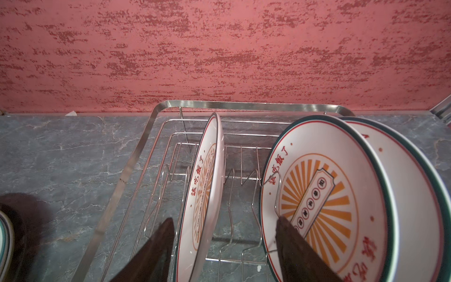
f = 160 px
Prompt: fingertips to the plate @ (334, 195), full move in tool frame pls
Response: right: 10.2 cm, down: 2.0 cm and forward: 4.2 cm

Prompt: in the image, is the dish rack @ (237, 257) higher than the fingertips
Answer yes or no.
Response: no

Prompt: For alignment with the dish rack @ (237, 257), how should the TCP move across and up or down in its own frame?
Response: right: 2.2 cm and down: 16.1 cm

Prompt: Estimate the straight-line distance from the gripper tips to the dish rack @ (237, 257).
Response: 17.7 cm

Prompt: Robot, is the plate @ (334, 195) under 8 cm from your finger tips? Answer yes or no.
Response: no

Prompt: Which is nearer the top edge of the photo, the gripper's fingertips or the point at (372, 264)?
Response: the gripper's fingertips

